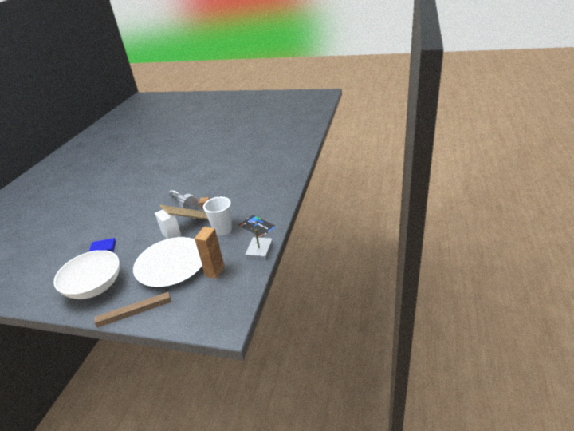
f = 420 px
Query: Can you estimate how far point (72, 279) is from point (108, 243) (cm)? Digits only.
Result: 13.3
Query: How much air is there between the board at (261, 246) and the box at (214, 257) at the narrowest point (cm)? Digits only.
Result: 5.1
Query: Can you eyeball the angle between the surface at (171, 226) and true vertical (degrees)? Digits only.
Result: 0
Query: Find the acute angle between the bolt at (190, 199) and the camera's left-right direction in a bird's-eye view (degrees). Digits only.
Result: 45
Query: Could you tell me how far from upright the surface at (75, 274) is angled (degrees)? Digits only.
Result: 43
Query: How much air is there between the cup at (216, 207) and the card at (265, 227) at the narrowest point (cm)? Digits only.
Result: 1.7
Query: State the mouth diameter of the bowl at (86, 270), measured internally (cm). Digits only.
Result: 13.1
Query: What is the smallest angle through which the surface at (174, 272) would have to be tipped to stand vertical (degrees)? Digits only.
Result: 89
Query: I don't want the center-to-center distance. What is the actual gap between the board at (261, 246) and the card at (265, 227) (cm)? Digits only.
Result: 2.1
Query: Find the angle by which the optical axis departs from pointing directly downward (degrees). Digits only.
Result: 54
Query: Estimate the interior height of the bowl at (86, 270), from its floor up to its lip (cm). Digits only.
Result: 4.6
